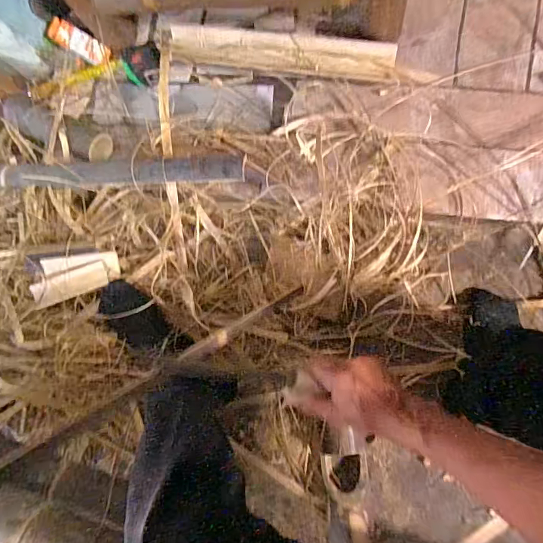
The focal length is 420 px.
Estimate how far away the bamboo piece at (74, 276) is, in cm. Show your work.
Edge pixels: (30, 284), (120, 275)
Real span ~ 17.4 cm
Apparent span = sqrt((120 - 30)**2 + (284 - 275)**2) = 90 px
Depth = focal length * real span / apparent span = 420 * 17.4 / 90 = 81.2 cm
